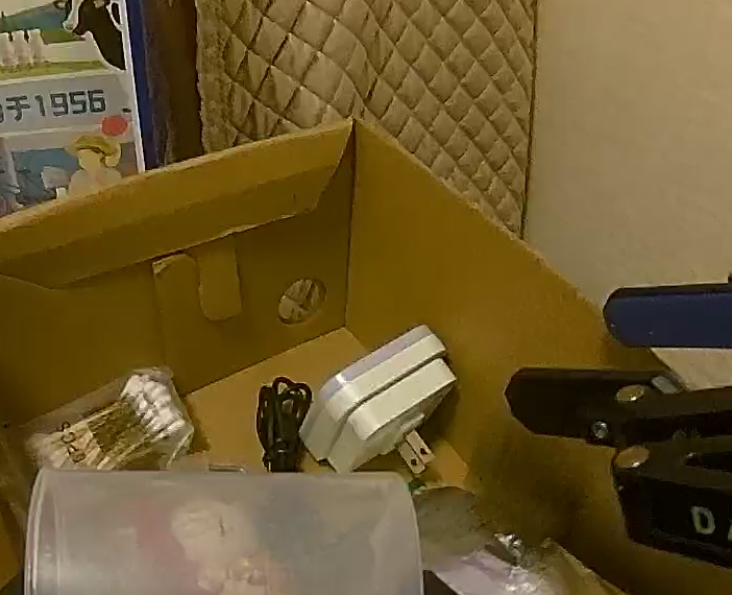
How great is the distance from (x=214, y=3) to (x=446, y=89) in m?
0.27

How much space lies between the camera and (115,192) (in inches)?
11.75

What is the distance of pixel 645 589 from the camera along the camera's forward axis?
0.26 metres

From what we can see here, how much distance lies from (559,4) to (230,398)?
0.57 meters

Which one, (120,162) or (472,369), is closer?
(472,369)

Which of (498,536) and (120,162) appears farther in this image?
(120,162)

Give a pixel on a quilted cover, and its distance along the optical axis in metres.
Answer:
(358, 34), 0.612 metres

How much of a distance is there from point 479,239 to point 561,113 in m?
0.55

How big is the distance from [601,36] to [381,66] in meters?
0.24

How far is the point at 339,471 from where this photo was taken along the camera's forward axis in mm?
343

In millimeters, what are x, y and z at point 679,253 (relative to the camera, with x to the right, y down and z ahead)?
(320, -51, 747)

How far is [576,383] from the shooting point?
19.1 centimetres

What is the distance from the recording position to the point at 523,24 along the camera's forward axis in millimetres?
745

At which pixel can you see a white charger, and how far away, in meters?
[384,400], 0.318 meters

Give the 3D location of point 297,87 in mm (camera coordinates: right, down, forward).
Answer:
(-50, -166, 596)

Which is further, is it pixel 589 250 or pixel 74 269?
pixel 589 250

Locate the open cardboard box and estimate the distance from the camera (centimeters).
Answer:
(472,275), 31.4 centimeters

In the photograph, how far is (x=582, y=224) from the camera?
0.83 m

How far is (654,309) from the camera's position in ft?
0.73

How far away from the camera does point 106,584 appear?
4.58 inches

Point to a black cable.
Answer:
(279, 421)
